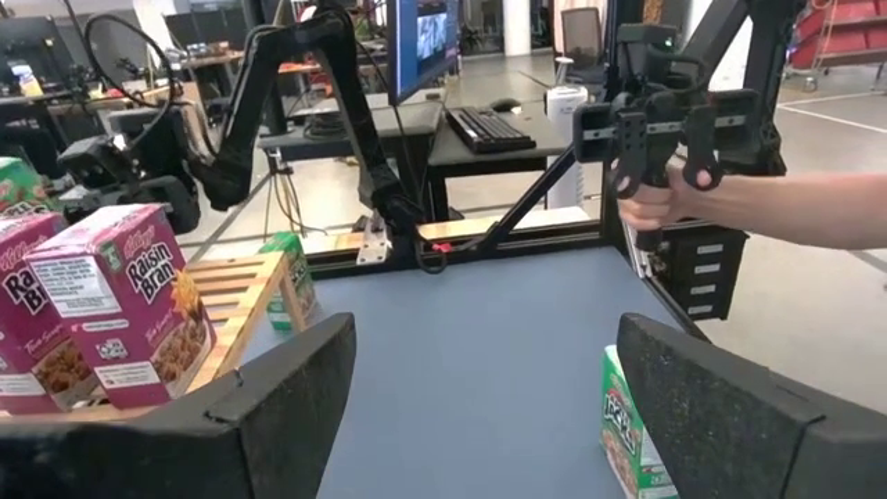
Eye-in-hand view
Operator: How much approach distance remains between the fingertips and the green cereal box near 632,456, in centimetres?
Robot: 18.4 cm more.
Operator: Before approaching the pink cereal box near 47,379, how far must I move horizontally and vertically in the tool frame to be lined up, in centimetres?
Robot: In the end effector's frame, pointing the fingers straight at the pink cereal box near 47,379 calls for a shift of 27.4 cm to the left and 12.2 cm down.
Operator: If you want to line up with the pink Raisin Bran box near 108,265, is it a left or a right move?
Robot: Left, that's it.
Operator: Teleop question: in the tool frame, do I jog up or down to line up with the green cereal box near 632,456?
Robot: In the tool frame, the vertical direction toward the green cereal box near 632,456 is down.
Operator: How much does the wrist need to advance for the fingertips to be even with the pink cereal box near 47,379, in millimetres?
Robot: Roughly 149 mm ahead of the tips.
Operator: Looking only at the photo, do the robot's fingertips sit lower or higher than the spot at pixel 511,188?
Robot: In the photo, the robot's fingertips appear lower than the spot at pixel 511,188.
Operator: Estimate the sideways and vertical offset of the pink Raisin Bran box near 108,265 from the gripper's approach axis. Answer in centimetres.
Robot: You'd move 20.5 cm to the left and 3.8 cm down.
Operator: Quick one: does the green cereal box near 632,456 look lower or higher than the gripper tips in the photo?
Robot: In the photo, the green cereal box near 632,456 appears lower than the gripper tips.
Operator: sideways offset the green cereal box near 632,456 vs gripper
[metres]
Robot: 0.137 m to the right or so.
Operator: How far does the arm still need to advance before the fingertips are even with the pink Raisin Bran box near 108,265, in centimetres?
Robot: Approx. 14.1 cm.
